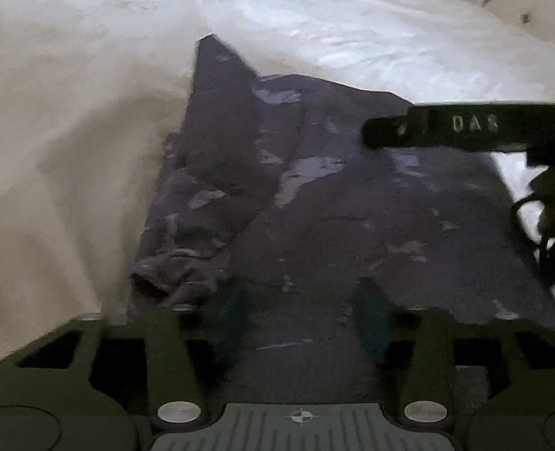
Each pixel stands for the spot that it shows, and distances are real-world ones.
A straight line from point (37, 166) to point (20, 21) would be 21.2 centimetres long.
Point (188, 33) and point (522, 375) are 38.4 centimetres apart.
The camera's distance to point (20, 21) comes out to 29.2 centimetres.
Of point (429, 345) and point (79, 116), the more distant from the viewpoint is point (79, 116).
Relative to the camera, point (37, 166) sits at a depth of 19.0 centimetres.
